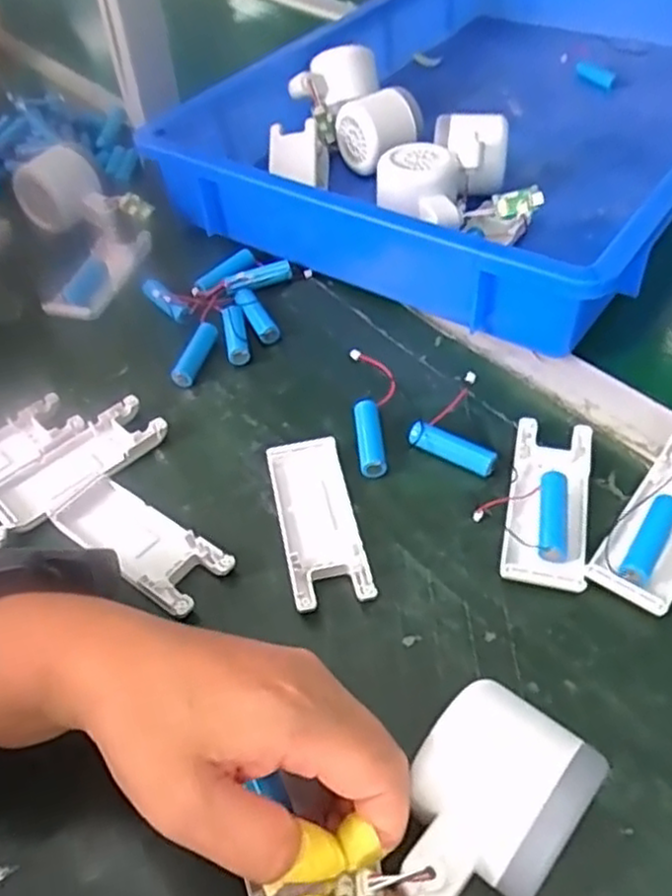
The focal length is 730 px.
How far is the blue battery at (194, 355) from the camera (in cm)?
48.0
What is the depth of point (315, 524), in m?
0.378
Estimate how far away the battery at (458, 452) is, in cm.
40.8
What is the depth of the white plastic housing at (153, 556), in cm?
38.4
